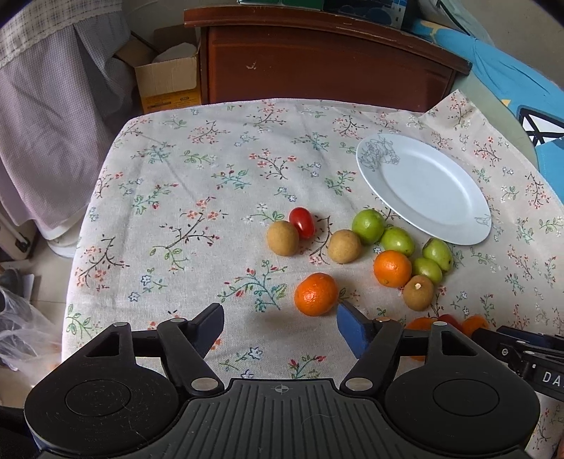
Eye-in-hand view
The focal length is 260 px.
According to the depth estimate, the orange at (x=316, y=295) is 7 inches from the camera.
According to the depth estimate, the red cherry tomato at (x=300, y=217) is 9 inches from the camera.
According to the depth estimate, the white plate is 12 inches from the camera.
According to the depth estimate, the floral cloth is 10 inches from the camera.
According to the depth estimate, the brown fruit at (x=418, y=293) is 7 inches from the camera.
